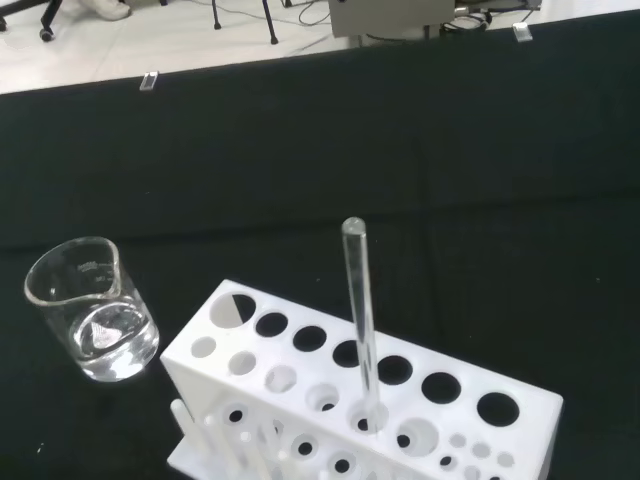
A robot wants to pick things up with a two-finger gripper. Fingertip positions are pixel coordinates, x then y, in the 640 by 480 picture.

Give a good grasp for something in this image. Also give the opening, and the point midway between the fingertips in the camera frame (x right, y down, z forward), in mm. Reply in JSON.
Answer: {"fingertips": [[28, 328], [142, 266]], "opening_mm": 90, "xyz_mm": [-177, 42, 462]}

